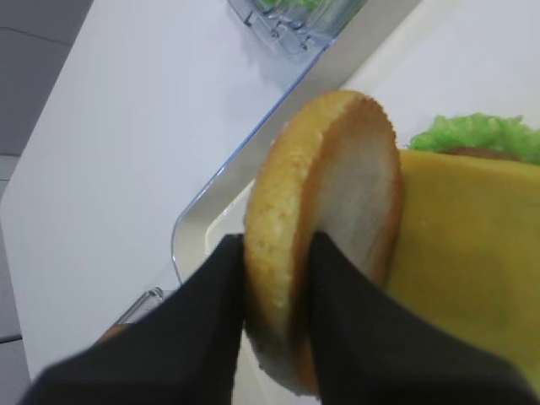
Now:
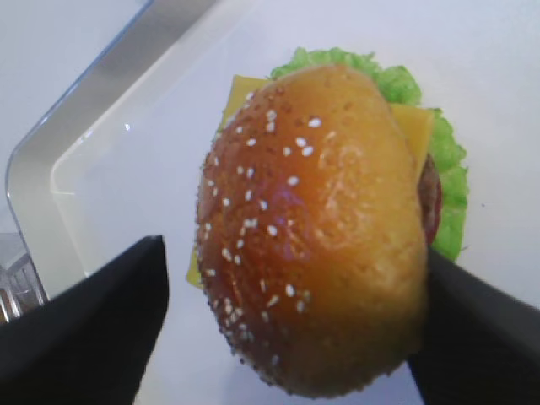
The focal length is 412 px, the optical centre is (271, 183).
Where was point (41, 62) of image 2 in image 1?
[196, 142]
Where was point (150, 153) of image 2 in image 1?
hidden
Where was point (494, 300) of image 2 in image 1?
on the gripper
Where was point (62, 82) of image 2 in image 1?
[213, 158]
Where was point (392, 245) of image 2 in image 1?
moved
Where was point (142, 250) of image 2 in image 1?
on the gripper
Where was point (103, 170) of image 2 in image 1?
hidden
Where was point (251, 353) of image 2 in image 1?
on the gripper
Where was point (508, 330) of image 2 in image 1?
on the gripper
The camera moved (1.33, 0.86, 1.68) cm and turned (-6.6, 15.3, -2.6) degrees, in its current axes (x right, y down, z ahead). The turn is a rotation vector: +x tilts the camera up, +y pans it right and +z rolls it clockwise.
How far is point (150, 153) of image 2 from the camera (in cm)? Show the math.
Match in image 1: hidden, so can't triangulate
Estimated depth ≈ 24.7 cm
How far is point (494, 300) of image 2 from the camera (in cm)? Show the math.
Match in image 1: it moves with the camera, so can't triangulate
Estimated depth ≈ 8.0 cm
